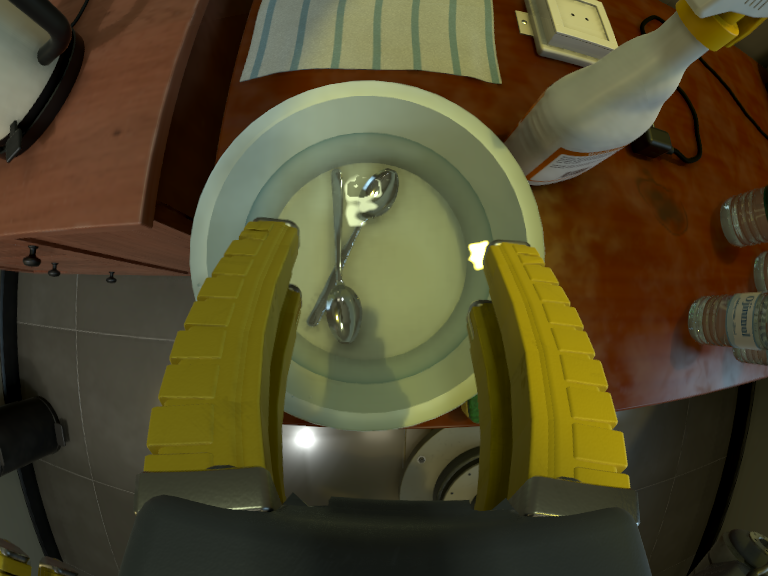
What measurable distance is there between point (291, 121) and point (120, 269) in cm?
82.7

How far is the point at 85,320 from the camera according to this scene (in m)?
1.007

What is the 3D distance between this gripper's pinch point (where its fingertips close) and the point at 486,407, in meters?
0.063

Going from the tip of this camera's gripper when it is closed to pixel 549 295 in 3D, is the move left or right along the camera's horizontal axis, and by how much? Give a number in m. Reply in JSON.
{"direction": "right", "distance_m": 0.050}

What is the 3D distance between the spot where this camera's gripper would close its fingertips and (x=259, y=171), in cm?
15.1

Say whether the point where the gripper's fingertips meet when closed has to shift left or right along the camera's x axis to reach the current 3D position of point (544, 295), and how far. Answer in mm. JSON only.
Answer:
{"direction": "right", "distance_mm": 48}

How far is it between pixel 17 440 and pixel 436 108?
1.550 m

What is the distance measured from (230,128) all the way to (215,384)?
1.006ft

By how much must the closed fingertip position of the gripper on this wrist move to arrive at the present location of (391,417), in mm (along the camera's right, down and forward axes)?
(2, 81, 63)

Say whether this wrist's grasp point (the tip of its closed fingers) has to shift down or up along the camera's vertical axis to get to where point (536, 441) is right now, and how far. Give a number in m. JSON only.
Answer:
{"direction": "down", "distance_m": 0.034}

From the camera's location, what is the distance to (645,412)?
1.078 meters

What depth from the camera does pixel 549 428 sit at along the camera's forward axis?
6.9cm

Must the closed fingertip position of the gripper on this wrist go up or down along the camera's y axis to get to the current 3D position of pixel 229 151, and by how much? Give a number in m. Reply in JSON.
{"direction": "up", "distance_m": 0.086}

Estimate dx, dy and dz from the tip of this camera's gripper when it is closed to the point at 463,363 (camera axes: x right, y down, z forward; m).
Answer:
(0.049, 0.052, 0.083)

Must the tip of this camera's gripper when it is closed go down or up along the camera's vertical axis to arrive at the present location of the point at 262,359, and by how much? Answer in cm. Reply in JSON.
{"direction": "down", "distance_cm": 1.9}

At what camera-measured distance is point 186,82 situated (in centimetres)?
30.5

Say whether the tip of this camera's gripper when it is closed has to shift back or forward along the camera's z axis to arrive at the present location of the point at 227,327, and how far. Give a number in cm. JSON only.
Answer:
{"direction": "back", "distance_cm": 6.3}

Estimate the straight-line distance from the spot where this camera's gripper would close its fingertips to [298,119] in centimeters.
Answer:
14.9

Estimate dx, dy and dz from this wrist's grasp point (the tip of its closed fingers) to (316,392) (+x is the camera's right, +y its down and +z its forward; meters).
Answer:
(-0.045, 0.069, 0.076)

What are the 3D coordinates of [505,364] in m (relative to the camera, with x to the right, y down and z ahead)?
(0.044, 0.027, 0.124)
